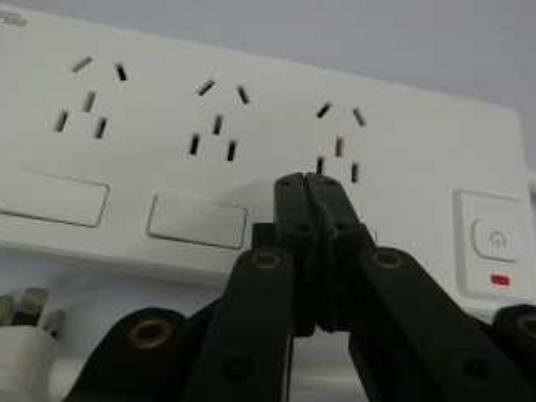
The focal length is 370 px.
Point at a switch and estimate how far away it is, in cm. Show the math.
Position in the image: (190, 220)
Edge pixels: (153, 213), (243, 227)
Span in the image = √((243 - 153)² + (227 - 213)²) = 91 px
Real span ≈ 2.8 cm
Distance from the camera = focal length × real span / span in the image = 370 × 2.8 / 91 = 11.4 cm
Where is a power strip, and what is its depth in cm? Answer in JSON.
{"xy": [116, 136], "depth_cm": 12.1}
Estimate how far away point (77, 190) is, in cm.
11.3
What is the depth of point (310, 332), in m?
0.083
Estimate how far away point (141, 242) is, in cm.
11.1
